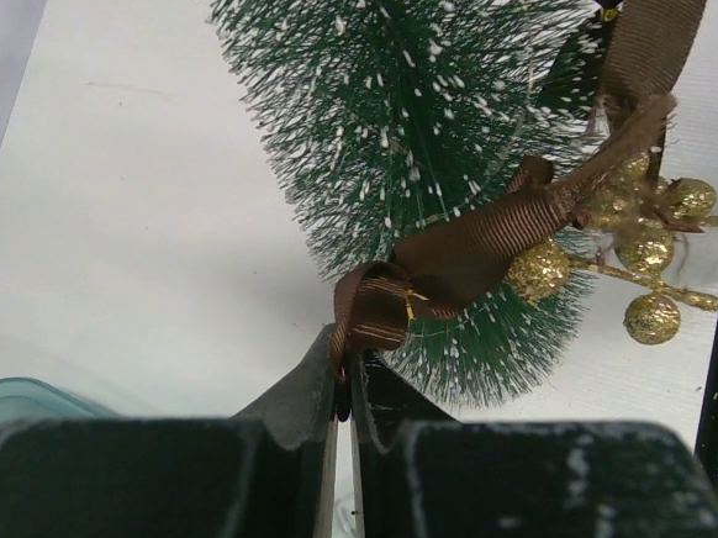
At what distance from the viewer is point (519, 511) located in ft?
0.100

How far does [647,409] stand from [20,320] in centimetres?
57.6

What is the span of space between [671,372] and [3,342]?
61.0 centimetres

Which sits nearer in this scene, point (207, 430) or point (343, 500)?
point (207, 430)

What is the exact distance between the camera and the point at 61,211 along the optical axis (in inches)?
19.35

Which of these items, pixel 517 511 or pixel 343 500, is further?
pixel 343 500

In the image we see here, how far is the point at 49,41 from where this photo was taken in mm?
530

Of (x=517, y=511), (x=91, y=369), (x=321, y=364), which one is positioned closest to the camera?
(x=517, y=511)

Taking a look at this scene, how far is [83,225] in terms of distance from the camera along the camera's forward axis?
0.483 meters

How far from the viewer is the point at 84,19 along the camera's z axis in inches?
20.64

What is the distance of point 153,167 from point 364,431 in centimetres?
46.8

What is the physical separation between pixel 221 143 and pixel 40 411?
0.282 metres

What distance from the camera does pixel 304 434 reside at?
0.069m

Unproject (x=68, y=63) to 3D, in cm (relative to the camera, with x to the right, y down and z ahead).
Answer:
(-31.8, -22.5, 51.9)

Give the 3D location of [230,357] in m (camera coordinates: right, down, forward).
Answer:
(-0.116, 0.079, 0.428)

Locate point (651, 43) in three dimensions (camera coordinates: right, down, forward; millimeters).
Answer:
(48, -37, 80)

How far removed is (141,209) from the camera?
1.546 feet

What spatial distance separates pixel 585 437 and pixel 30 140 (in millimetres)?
628

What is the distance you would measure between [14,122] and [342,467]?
50.7 centimetres

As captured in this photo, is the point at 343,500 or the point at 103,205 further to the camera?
the point at 103,205

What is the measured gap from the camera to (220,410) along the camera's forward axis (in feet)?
1.384

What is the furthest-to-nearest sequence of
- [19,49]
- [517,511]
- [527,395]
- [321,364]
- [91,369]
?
[19,49] → [91,369] → [527,395] → [321,364] → [517,511]

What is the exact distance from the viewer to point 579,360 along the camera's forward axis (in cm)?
36.8
